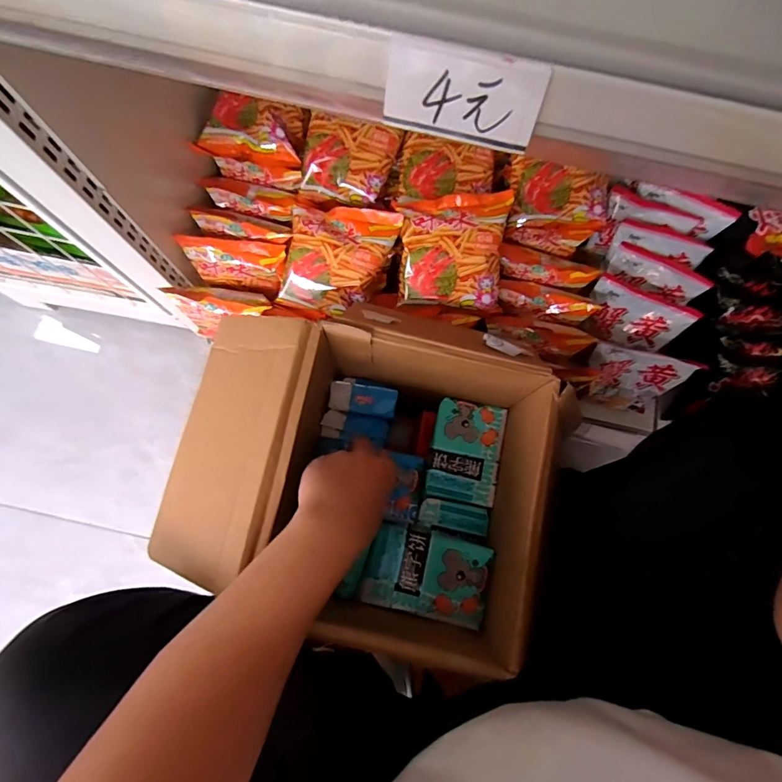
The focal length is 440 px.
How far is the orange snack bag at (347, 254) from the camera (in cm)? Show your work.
Opposite edges: (352, 207), (330, 316)
Real span ≈ 13.9 cm
Span in pixels = √((352 - 330)² + (316 - 207)²) = 111 px
Distance from the camera = focal length · real span / span in pixels = 440 · 13.9 / 111 = 55.1 cm
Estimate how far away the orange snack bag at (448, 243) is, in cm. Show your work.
Opposite edges: (455, 194), (455, 308)
Real span ≈ 14.2 cm
Span in pixels = 308 - 194 = 114 px
Distance from the camera = focal length · real span / span in pixels = 440 · 14.2 / 114 = 54.8 cm
